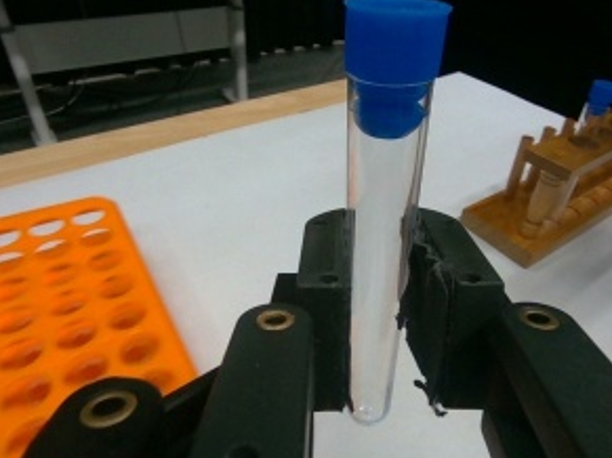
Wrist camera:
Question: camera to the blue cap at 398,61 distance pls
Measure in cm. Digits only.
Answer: 5.9

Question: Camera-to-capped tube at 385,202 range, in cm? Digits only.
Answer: 7.3

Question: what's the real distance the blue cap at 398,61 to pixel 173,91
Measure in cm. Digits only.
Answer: 219.1

